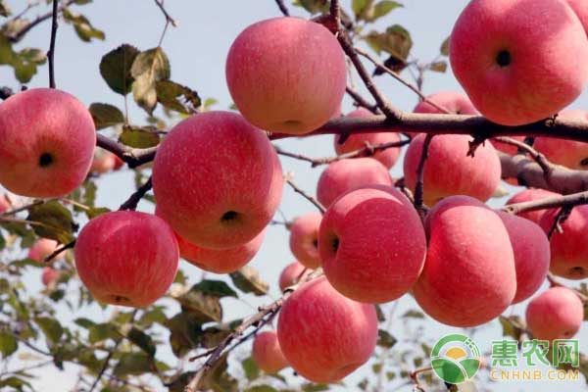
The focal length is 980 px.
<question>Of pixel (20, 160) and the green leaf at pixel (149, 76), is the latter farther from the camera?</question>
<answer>yes</answer>
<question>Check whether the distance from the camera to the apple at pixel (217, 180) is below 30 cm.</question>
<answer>no</answer>
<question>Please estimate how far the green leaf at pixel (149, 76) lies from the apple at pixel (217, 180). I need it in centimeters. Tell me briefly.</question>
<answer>Roughly 18.4 cm.</answer>
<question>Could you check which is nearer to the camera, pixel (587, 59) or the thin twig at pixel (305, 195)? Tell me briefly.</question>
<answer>Looks like pixel (587, 59).</answer>
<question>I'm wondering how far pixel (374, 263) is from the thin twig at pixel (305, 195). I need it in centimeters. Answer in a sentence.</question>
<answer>I'd say 28.1 cm.</answer>
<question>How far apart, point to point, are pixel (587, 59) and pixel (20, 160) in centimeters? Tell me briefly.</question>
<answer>33.5 cm or so.</answer>
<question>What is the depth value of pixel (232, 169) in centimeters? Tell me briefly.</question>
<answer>55.8 cm.</answer>
